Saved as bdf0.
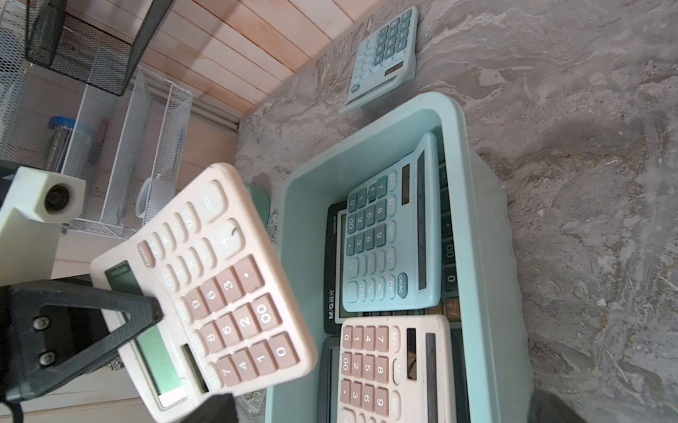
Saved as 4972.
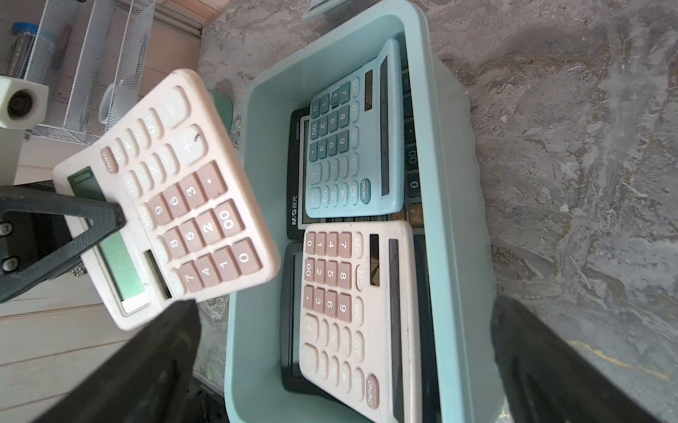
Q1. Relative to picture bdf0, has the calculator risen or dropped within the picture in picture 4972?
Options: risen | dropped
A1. risen

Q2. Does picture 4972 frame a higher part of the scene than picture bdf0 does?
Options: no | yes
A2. no

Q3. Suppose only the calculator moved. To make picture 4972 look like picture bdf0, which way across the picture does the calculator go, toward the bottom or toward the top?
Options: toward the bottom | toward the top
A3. toward the bottom

